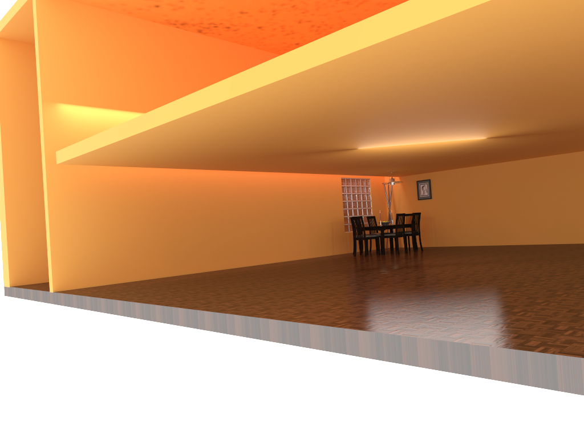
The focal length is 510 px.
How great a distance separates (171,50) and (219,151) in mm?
2994

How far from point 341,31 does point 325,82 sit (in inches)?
23.6

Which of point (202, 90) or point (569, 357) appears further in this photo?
point (202, 90)

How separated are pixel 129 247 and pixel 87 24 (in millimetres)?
3385

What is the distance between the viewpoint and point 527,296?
396cm

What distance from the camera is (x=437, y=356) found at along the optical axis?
2766 mm

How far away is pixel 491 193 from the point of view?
1066 cm

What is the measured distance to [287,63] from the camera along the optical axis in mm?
3516

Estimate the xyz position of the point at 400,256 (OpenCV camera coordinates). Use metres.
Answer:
(2.01, 0.69, 9.34)

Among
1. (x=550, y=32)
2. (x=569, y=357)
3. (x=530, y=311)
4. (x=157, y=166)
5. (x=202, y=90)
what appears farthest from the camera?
(x=157, y=166)

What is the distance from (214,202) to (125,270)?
2010mm

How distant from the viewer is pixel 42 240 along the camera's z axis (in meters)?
8.82

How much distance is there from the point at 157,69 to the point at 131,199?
7.27 ft

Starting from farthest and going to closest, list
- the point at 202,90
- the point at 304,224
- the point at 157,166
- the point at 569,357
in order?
the point at 304,224, the point at 157,166, the point at 202,90, the point at 569,357

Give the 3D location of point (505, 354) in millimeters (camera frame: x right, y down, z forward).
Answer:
(1052, 669, 2497)

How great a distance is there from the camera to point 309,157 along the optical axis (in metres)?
7.67

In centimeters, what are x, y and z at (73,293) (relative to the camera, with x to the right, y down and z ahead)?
(-283, 97, 655)

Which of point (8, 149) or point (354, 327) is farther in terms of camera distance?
point (8, 149)

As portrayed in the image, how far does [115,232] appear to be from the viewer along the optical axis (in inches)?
301

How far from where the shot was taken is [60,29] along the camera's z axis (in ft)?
23.8

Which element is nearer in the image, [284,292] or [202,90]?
[202,90]

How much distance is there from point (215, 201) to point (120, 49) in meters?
2.89

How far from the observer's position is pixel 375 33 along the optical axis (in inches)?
117
